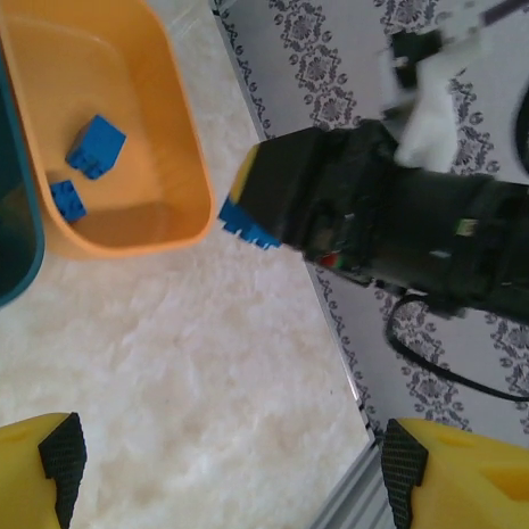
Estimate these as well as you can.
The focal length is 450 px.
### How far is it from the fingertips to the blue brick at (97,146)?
33.6 cm

